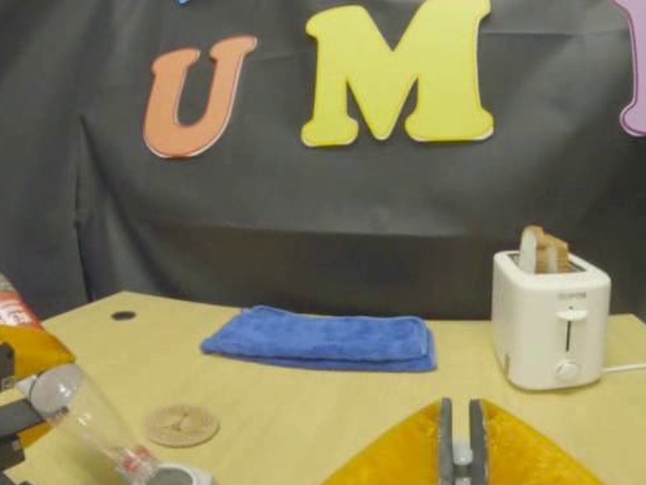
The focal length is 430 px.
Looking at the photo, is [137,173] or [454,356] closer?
[454,356]

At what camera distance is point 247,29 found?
85.6 cm

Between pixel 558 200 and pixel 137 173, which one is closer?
pixel 558 200

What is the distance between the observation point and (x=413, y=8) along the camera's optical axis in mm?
659

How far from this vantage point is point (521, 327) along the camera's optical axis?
0.43m

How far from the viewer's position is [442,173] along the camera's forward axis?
26.11 inches

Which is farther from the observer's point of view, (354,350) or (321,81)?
(321,81)

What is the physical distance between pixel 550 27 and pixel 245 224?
2.310ft

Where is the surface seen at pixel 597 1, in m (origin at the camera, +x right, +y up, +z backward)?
(0.420, 0.467, -0.476)

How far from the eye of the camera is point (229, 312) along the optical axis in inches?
33.80

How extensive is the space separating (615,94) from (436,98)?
302mm

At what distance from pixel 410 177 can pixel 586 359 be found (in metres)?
0.44

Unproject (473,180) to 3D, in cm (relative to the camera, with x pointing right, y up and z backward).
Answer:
(24.1, 11.5, -63.6)

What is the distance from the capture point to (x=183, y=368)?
0.61 metres

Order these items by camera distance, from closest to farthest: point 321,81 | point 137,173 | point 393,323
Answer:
point 393,323 → point 321,81 → point 137,173

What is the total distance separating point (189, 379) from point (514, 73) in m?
0.74

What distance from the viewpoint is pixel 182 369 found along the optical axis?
60.3 centimetres

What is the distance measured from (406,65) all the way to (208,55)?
51.7 centimetres

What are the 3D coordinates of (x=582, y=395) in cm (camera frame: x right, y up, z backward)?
(28.7, -21.6, -39.2)

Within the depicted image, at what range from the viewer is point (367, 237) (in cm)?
73.4

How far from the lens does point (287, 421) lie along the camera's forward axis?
17.86 inches

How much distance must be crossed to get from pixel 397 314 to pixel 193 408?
42.7cm

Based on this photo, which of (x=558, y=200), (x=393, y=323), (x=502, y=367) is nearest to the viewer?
(x=502, y=367)
